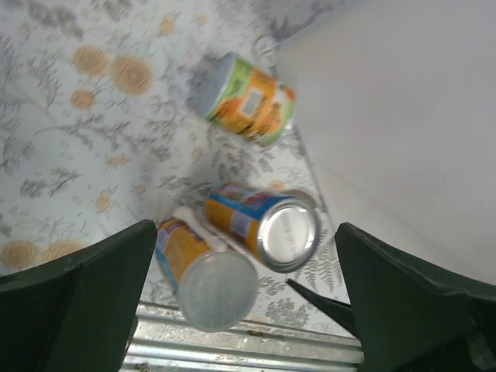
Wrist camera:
The left/right gap between the gripper fingers and the metal-topped can at pixel [276, 225] measures 1.0 inches to the right.
Relative to the gripper, the yellow-orange can at pixel [214, 283] is on the left.
The forward distance from the fingertips along the gripper's pointing direction to the metal-topped can at pixel [276, 225] is 2.1 inches.
